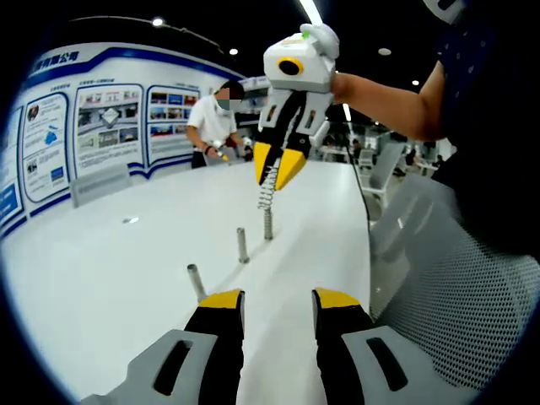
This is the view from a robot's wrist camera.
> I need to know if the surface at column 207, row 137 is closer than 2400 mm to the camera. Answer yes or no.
Yes
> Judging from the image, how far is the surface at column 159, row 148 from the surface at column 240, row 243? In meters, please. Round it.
2.37 m
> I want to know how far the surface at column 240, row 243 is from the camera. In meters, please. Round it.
0.26 m
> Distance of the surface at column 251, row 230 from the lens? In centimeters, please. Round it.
37 cm
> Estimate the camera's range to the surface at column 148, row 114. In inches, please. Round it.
63 in
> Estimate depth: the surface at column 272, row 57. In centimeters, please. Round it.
14 cm
